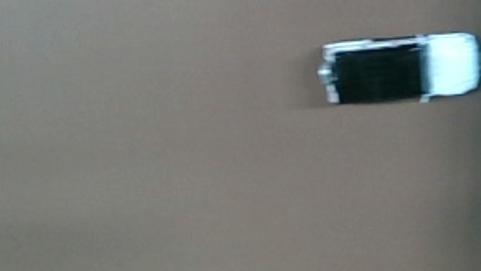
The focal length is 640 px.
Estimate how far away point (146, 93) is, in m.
0.571
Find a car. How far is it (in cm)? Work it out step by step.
Pixel: (422, 68)
Opposite edges: (319, 75), (479, 64)
Apparent size = sqrt((479 - 319)^2 + (75 - 64)^2) = 160 px
Actual size: about 13.4 cm
Depth = focal length * actual size / apparent size = 640 * 13.4 / 160 = 53.6 cm
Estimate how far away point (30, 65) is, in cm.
57.1
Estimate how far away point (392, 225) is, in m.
0.581
